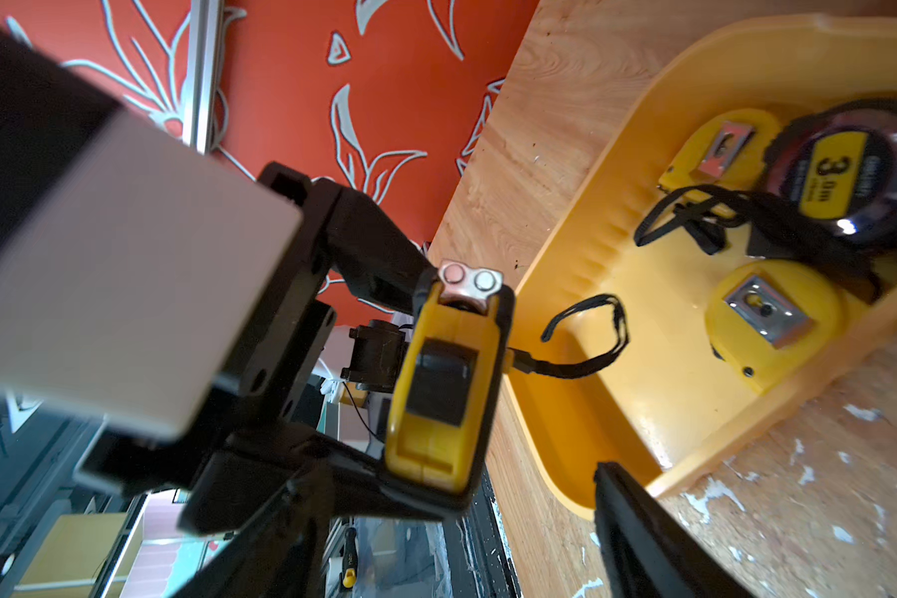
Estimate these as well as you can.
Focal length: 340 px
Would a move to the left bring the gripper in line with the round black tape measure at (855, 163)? No
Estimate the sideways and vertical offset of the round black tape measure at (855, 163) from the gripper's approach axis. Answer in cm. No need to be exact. Right: 16cm, up: 7cm
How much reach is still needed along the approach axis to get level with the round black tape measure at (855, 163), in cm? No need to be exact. Approximately 9cm
